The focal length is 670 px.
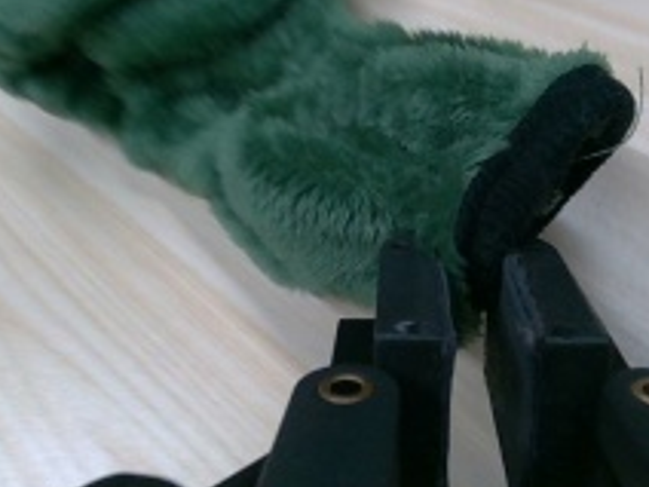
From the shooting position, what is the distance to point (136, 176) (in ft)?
0.601

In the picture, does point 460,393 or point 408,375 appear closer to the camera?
point 408,375

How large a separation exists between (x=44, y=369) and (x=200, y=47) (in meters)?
0.083

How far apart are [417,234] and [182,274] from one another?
3.35 inches

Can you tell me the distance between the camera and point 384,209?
9.6cm

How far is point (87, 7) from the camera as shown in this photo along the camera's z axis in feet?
0.499

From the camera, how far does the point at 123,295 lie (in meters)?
0.165

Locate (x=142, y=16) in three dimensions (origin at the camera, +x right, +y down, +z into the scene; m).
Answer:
(-0.041, -0.052, 0.156)

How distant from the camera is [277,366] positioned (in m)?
0.146

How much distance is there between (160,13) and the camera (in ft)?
0.512

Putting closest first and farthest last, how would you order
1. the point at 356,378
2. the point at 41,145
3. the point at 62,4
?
the point at 356,378 → the point at 62,4 → the point at 41,145

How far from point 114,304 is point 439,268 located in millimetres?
102

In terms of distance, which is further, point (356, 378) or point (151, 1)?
point (151, 1)

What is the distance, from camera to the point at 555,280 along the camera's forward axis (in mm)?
81

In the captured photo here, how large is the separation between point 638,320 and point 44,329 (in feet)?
0.444

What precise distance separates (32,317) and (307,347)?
71mm

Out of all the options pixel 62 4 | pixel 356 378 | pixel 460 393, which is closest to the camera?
pixel 356 378

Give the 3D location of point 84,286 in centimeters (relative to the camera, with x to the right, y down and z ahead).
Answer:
(-5.8, 1.0, 17.0)

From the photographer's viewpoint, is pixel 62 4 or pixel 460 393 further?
pixel 62 4

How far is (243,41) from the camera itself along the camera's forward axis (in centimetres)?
15.8

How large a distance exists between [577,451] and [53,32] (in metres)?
0.138

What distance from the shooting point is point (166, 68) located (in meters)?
0.161

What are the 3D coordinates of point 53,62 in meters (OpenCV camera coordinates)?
(-0.064, -0.043, 0.166)
